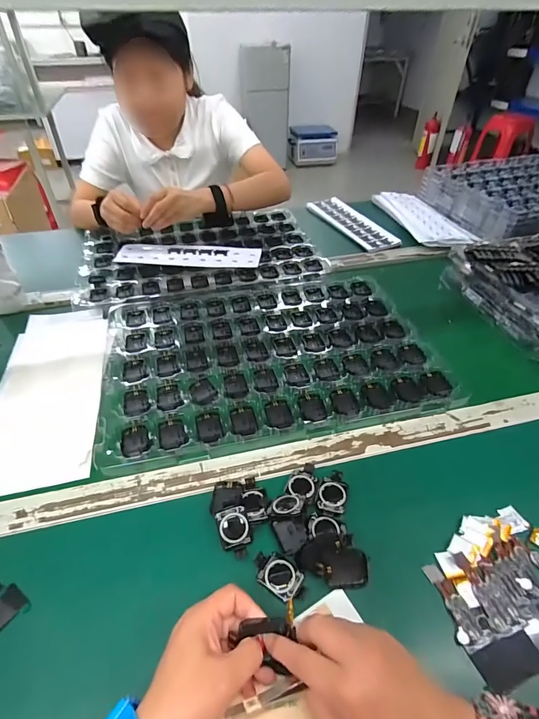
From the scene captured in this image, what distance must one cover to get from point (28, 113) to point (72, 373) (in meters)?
2.462

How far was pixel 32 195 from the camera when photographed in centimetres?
147.0

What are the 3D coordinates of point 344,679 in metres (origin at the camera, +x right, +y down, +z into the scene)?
(0.049, 0.212, 0.241)

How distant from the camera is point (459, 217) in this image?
96.2cm

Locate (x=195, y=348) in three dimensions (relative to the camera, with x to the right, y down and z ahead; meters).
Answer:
(-0.116, -0.016, 0.589)

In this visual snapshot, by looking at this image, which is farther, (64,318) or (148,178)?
(148,178)

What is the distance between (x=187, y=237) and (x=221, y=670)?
79.4 centimetres

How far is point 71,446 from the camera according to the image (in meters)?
0.475

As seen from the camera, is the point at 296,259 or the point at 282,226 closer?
the point at 296,259

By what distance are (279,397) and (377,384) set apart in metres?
0.142

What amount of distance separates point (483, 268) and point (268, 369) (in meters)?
0.446

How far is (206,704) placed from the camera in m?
0.235

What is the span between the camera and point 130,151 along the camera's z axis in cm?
93.2

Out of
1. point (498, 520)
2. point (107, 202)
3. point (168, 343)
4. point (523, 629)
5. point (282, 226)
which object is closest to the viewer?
point (523, 629)

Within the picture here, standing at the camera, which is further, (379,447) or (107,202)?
(107,202)

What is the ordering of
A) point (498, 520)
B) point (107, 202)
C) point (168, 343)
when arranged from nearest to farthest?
point (498, 520) < point (168, 343) < point (107, 202)

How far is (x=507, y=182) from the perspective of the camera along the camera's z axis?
99.7cm

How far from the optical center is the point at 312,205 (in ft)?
3.393

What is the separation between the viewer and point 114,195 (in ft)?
2.454

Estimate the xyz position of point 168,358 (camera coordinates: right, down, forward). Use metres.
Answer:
(-0.155, 0.000, 0.573)

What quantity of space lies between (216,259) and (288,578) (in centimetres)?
60.7

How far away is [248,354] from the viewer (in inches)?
22.91

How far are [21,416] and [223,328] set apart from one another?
0.318 m
